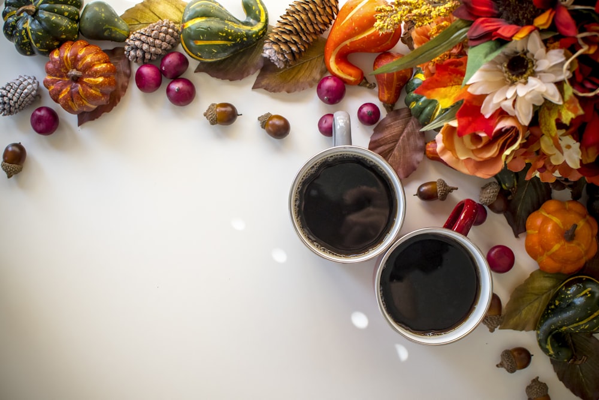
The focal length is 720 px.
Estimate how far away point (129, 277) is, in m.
0.626
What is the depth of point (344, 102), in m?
0.626
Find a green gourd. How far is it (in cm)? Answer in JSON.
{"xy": [420, 101], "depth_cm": 59.7}
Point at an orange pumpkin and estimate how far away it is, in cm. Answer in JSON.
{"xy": [79, 77], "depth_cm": 60.8}
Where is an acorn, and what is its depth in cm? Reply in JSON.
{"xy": [434, 191], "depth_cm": 60.4}
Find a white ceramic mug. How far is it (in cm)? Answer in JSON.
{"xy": [346, 200], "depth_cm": 58.4}
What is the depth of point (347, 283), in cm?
61.7
